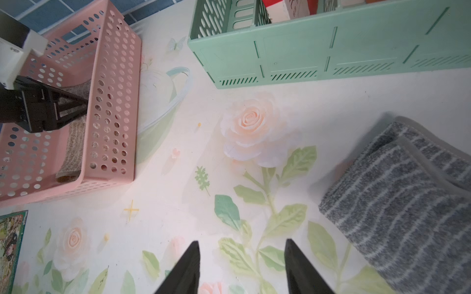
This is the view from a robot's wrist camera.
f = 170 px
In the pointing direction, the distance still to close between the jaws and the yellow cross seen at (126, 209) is one hundred forty-eight millimetres.
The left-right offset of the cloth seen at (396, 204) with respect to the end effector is one hundred fifty-seven millimetres to the right.
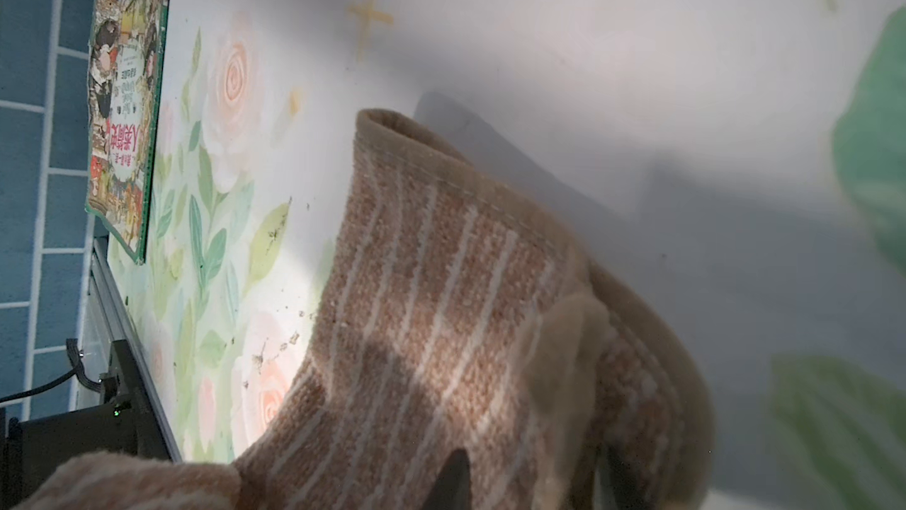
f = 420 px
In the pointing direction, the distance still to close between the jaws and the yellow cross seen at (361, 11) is one hundred eighteen millimetres.
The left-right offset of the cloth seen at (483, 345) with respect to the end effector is nine millimetres to the left.
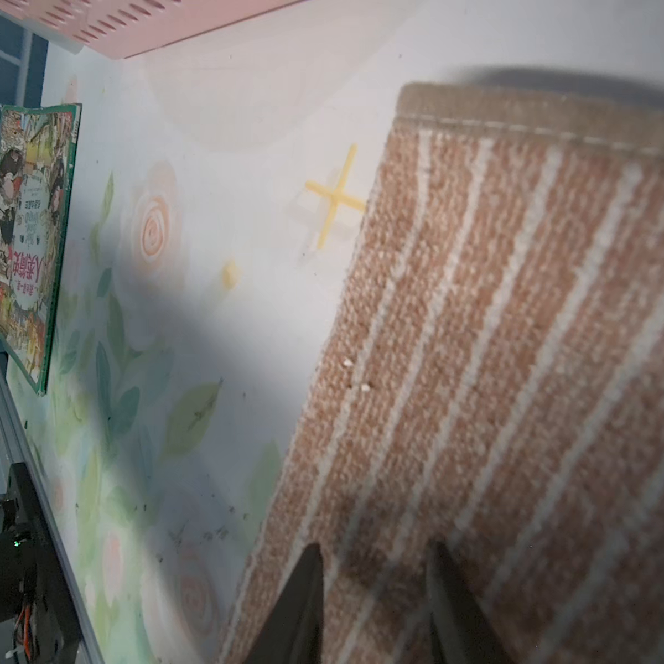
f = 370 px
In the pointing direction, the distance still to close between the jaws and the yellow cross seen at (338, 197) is sixty-five millimetres.
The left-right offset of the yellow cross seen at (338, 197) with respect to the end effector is eight millimetres to the left.
